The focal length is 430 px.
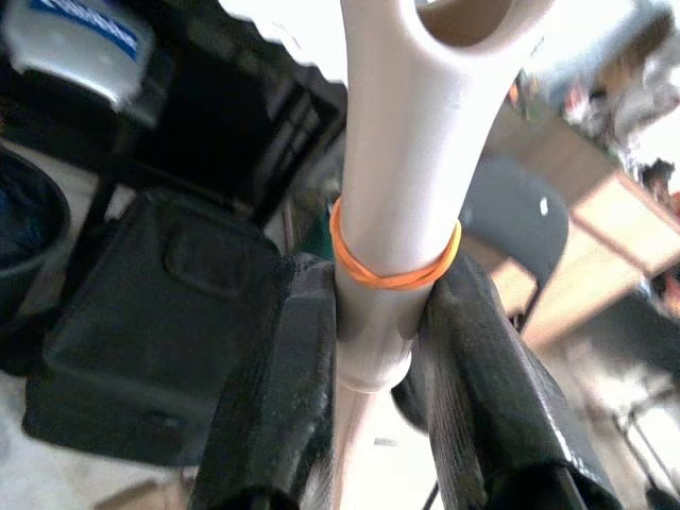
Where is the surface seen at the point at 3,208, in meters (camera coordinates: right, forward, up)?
(-0.507, 0.639, 0.064)

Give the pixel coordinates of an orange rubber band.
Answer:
(398,281)

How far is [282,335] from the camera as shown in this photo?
67 millimetres

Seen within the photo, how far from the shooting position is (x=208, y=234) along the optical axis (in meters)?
0.914

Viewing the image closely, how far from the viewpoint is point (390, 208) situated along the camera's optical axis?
0.216 feet

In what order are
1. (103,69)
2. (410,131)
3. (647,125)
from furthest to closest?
(647,125) → (103,69) → (410,131)

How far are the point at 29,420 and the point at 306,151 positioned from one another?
700 mm

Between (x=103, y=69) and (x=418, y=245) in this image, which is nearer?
(x=418, y=245)

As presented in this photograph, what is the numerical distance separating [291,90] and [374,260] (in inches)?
36.91

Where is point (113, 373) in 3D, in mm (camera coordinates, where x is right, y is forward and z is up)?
(-321, 596, -170)

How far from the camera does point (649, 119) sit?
1193 millimetres

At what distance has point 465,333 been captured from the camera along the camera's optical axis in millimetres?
66

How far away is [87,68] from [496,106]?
0.706 m

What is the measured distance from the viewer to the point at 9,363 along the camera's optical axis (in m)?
0.728

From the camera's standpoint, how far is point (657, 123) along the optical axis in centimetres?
118.7

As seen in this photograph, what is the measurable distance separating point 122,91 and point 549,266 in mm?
934

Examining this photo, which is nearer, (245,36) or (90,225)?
(245,36)

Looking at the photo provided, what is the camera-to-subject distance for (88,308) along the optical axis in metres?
0.636
